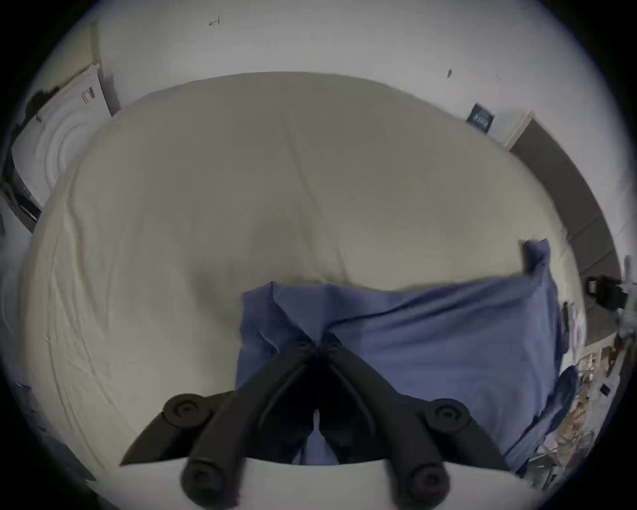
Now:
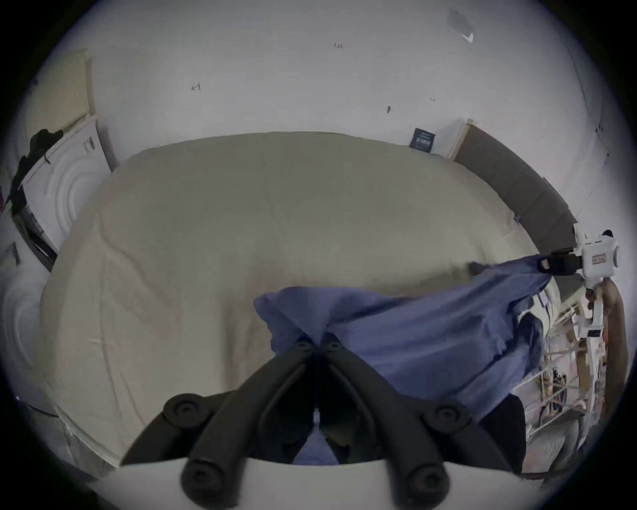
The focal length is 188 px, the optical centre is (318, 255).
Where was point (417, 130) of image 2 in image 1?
[476, 106]
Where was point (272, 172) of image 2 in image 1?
[304, 100]
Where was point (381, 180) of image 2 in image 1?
[458, 145]
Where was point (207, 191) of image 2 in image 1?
[196, 119]
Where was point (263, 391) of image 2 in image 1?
on the gripper
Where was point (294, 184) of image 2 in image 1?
[342, 117]
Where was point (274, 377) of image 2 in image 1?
on the gripper
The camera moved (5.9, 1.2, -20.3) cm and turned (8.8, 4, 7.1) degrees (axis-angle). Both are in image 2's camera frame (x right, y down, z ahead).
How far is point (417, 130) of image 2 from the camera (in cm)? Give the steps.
Match in image 1: (476, 106)
Lens distortion: too large to triangulate
Estimated depth ≈ 87.6 cm
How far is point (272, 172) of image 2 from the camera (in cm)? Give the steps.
Match in image 1: (304, 100)
Lens distortion: too large to triangulate
Estimated depth ≈ 50.7 cm
